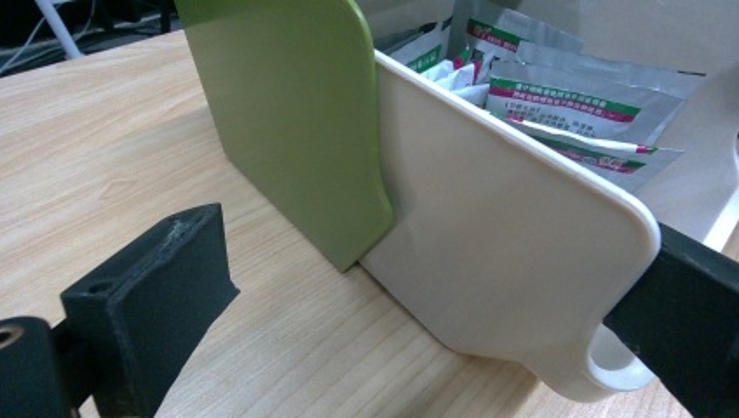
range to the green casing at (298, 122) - 14.0 cm
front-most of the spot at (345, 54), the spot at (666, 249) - The spot at (666, 249)
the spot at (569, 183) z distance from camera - 6.8 cm
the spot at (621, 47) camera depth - 16.1 cm
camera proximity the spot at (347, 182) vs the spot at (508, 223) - The spot at (508, 223)
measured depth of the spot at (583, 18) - 16.7 cm
